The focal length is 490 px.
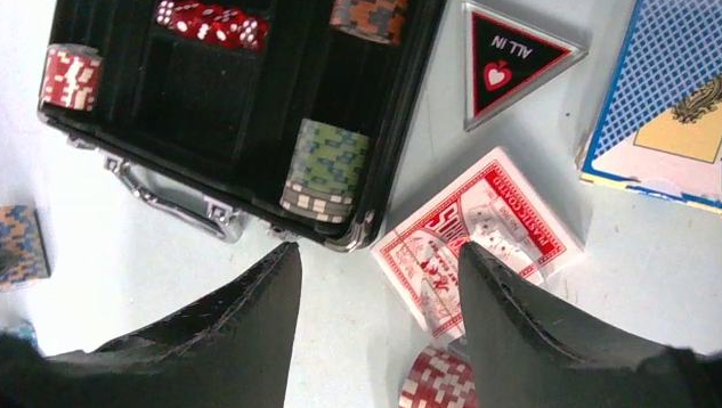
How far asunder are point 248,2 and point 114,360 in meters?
0.301

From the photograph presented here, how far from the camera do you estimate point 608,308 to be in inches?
9.18

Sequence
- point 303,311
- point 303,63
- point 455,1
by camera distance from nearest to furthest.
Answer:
1. point 455,1
2. point 303,63
3. point 303,311

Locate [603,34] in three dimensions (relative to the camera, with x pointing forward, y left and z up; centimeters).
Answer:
(23.0, -11.8, 8.2)

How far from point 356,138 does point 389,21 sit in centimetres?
6.1

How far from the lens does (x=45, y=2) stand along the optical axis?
43.7cm

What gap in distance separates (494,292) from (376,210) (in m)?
0.168

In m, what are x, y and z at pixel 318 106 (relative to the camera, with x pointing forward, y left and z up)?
(0.278, 0.024, 0.055)

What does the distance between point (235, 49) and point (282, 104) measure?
0.173 ft

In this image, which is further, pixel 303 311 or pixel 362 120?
pixel 303 311

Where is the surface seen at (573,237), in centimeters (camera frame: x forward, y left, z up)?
(22.5, -9.9, -1.6)

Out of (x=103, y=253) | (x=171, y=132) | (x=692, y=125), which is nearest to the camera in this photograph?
(x=692, y=125)

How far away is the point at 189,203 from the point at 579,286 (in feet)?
0.867

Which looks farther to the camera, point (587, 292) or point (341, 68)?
point (341, 68)

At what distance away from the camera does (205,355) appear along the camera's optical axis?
0.073 meters

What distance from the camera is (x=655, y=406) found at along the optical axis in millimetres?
46

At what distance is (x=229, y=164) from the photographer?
1.022ft

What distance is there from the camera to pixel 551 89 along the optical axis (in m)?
0.242

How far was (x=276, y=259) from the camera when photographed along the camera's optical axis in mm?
127

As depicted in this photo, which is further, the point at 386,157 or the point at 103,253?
the point at 103,253

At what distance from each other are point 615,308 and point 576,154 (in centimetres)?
7.7

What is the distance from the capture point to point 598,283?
23.5cm

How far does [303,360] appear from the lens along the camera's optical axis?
31.7 cm
